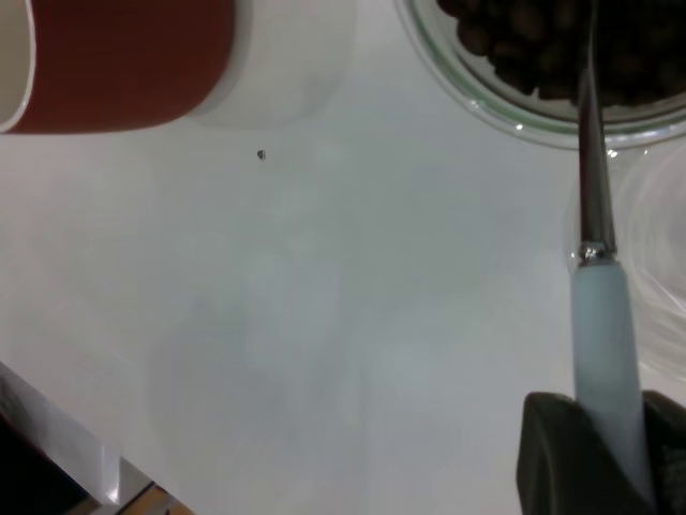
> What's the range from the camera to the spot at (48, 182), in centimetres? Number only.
38.1
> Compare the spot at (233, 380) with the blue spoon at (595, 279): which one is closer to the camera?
blue spoon at (595, 279)
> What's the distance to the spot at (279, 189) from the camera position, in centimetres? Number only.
28.1
